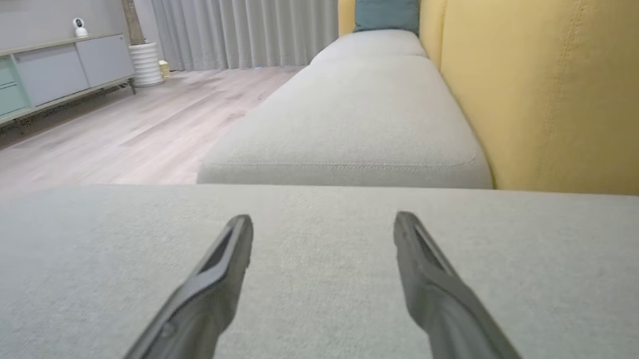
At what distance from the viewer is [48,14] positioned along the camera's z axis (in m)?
2.57

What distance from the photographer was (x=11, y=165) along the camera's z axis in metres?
1.74

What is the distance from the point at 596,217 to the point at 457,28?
0.93m

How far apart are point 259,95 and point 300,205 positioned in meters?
2.35

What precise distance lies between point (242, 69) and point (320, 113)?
3342 millimetres

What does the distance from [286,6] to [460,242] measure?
12.283ft

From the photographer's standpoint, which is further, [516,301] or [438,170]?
[438,170]

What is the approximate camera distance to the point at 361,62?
131.8cm

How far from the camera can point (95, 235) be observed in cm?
38.5

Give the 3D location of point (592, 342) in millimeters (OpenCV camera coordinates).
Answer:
(178, 107, 219)

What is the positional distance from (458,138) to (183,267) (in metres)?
0.54

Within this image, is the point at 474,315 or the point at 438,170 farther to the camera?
the point at 438,170

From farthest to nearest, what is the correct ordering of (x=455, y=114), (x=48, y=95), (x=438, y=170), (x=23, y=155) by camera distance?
(x=48, y=95) → (x=23, y=155) → (x=455, y=114) → (x=438, y=170)

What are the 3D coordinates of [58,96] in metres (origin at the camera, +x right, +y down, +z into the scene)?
(-1.752, -0.558, 2.351)

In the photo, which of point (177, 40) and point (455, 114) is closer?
point (455, 114)

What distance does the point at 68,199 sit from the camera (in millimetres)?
499

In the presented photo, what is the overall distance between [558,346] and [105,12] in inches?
151.76

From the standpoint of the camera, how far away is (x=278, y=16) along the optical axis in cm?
363.4

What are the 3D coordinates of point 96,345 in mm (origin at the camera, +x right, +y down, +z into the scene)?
(-165, 123, 250)

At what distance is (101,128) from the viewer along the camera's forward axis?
2.21 m

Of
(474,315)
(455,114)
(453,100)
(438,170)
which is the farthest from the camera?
(453,100)

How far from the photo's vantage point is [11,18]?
2306 mm

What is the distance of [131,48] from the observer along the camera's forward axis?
3122 millimetres
